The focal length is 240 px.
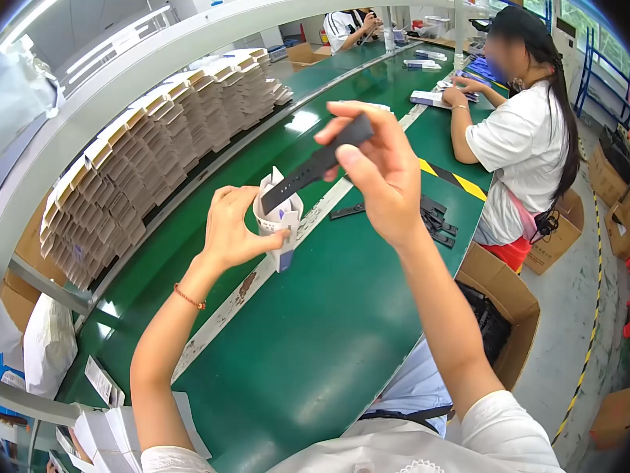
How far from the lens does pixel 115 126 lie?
0.499m

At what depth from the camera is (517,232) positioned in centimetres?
63.1

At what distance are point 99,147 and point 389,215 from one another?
0.769m

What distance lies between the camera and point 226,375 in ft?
1.250

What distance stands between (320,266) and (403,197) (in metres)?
0.322

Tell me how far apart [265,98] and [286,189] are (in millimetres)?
734

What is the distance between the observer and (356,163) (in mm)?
163

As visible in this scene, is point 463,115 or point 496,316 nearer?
point 463,115

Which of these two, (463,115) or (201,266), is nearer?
(201,266)

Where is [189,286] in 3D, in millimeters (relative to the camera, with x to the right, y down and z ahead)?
(-158, 63, 271)

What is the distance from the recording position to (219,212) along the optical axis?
28.1cm

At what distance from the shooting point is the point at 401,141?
0.161m

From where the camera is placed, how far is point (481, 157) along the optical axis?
0.493 m

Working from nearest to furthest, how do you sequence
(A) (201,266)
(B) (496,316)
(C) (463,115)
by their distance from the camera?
1. (A) (201,266)
2. (C) (463,115)
3. (B) (496,316)

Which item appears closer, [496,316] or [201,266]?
[201,266]

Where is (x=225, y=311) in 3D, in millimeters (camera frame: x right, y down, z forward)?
(-178, 149, 446)

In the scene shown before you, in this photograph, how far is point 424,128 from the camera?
662 mm

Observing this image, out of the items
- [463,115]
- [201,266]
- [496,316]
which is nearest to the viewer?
[201,266]

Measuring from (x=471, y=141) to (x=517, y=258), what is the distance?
0.583m

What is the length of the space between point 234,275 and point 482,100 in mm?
1123

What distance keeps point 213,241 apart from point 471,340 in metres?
0.340

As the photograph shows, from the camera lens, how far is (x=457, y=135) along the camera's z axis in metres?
0.530

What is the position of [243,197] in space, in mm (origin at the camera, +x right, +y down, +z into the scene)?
(-89, -49, 292)
